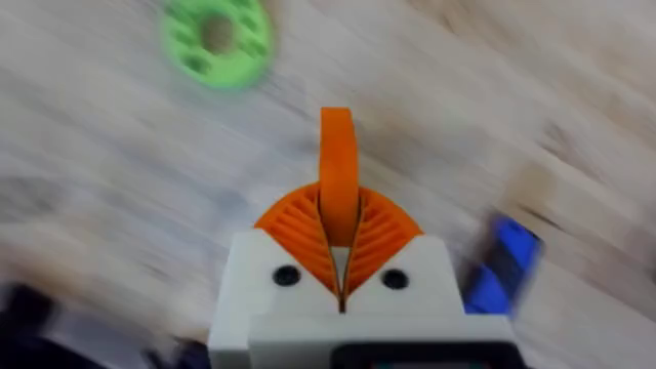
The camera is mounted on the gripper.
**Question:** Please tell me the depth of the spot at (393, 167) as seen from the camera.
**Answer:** Its depth is about 14.4 inches.

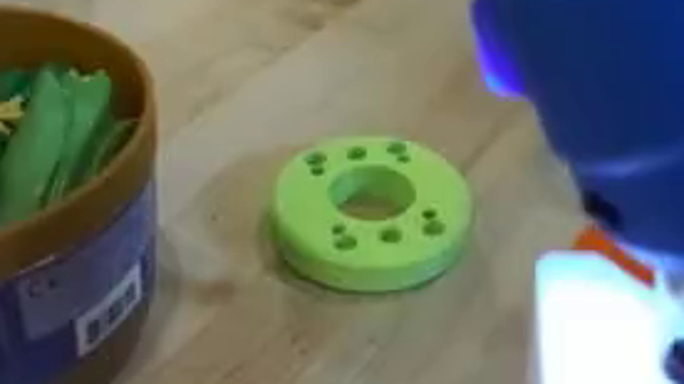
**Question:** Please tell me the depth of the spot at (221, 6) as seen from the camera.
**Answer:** Its depth is about 22.4 inches.

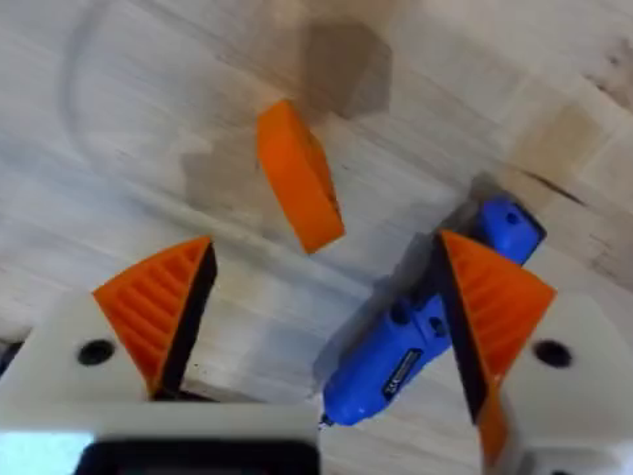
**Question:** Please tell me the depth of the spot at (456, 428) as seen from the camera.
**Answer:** Its depth is about 17.3 inches.

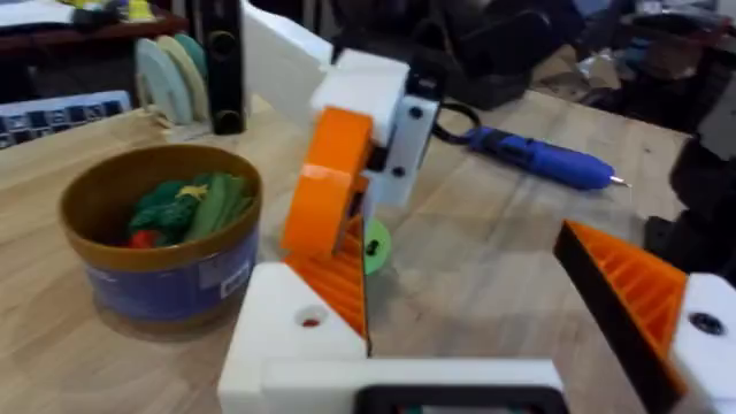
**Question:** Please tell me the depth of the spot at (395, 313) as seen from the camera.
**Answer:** Its depth is about 14.4 inches.

